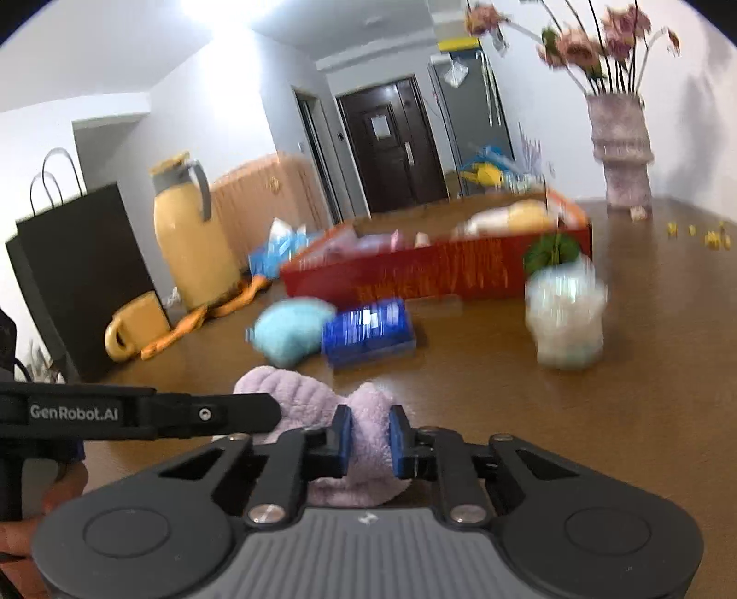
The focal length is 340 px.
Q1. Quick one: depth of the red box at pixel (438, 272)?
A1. 31 cm

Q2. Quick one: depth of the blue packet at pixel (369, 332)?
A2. 27 cm

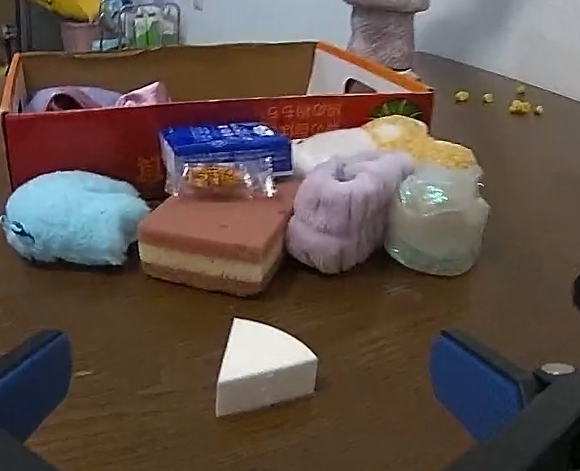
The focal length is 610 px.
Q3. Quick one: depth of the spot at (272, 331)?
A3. 26 cm

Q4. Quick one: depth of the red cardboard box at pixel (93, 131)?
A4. 37 cm

